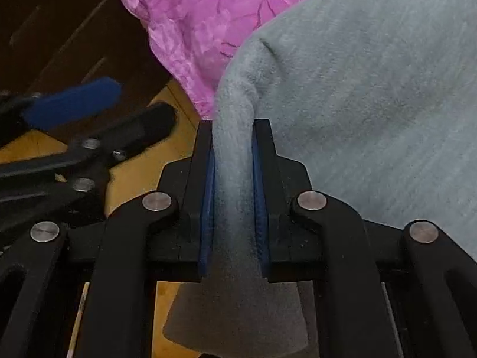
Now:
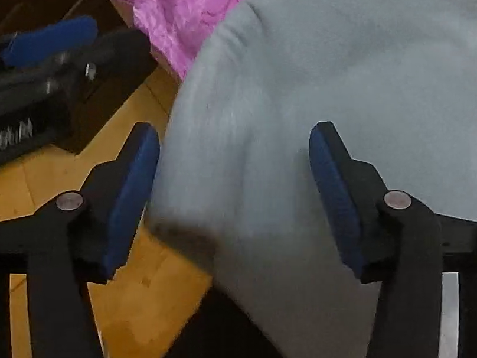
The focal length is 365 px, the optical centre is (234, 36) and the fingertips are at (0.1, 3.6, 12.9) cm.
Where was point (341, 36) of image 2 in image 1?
[375, 80]
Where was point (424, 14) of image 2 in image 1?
[473, 57]
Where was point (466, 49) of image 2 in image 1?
out of view
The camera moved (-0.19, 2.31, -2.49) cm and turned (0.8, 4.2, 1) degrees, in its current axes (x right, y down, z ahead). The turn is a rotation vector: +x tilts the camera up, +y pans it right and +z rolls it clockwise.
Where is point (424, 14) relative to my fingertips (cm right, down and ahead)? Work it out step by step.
In image 1: (473, 57)
Lens distortion: too large to triangulate
Estimated depth ~ 13.8 cm
Right of the camera ~ 8.0 cm
Down from the camera ~ -0.9 cm
From the fingertips = (right, down, depth) - fingertips = (8.0, -0.9, 13.8) - (0.1, 3.6, 12.9) = (7.9, -4.5, 0.9) cm
If I closed now, would that point be between the fingertips? no
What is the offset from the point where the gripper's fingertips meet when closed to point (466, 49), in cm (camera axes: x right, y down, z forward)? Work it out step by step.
In image 1: out of view, so can't triangulate
Estimated depth ~ 12.6 cm
Right of the camera ~ 9.4 cm
Down from the camera ~ 0.5 cm
From the fingertips = (right, down, depth) - fingertips = (9.4, 0.5, 12.6) - (0.1, 3.6, 12.9) = (9.3, -3.1, -0.3) cm
If I closed now, would that point be between the fingertips? no
